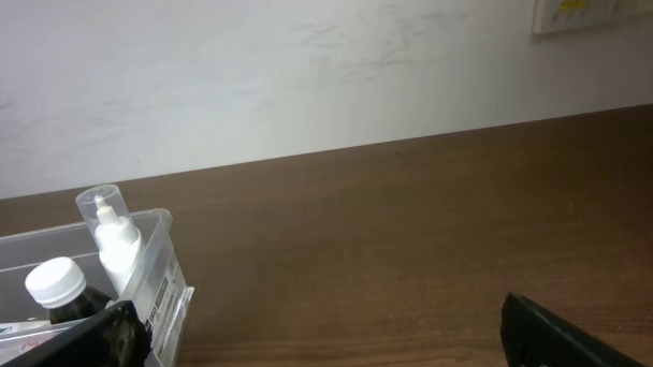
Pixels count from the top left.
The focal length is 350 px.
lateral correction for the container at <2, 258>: left
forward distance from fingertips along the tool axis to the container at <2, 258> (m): 0.197
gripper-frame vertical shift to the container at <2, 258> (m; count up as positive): -0.122
